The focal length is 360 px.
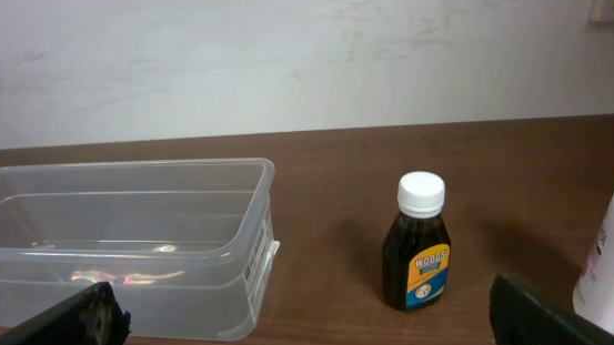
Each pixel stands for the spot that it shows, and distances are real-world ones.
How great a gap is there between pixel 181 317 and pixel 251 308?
5.4 cm

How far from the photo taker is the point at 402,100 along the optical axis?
0.595 meters

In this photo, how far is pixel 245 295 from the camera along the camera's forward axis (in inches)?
10.26

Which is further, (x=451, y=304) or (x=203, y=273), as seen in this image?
(x=451, y=304)

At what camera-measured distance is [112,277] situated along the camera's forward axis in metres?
0.252

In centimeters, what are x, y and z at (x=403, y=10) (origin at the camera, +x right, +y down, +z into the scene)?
(14.0, -23.7, 52.9)

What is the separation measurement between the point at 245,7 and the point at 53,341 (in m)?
0.557

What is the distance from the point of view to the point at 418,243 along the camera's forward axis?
25.8 centimetres

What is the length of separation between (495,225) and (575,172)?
15.8 centimetres

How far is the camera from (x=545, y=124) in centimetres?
57.0

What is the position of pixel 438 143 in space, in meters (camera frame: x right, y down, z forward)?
(0.195, -0.043, 0.547)

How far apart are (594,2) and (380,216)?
0.430 m

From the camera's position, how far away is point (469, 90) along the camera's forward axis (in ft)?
1.902

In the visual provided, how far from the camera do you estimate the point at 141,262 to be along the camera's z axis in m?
0.238

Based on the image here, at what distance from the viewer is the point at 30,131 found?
677 millimetres

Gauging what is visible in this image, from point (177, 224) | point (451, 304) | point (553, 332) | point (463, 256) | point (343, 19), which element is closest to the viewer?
point (553, 332)

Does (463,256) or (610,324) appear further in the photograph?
(463,256)

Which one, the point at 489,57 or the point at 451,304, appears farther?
the point at 489,57

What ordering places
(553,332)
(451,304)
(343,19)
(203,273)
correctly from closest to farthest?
(553,332), (203,273), (451,304), (343,19)

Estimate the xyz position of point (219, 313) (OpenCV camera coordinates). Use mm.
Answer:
(-65, 105, 265)

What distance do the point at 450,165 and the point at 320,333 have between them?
0.301 meters

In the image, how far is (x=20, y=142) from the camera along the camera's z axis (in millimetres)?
690

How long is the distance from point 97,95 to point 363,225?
0.537m
